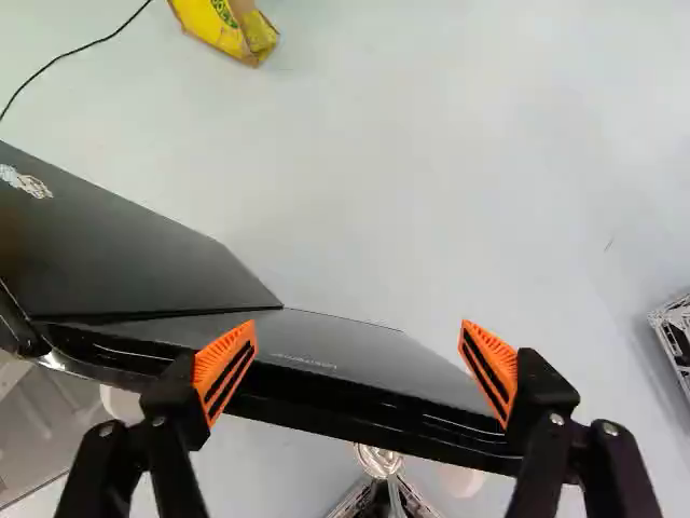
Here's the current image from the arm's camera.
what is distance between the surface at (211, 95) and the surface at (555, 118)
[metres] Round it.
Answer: 1.53 metres
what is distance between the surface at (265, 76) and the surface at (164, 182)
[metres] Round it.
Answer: 0.65 metres
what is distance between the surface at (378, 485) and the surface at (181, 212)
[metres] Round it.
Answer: 1.27 metres
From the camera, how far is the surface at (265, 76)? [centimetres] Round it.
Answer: 114 centimetres
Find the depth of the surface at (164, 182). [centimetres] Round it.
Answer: 109 centimetres
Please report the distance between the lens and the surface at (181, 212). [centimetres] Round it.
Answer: 107 centimetres
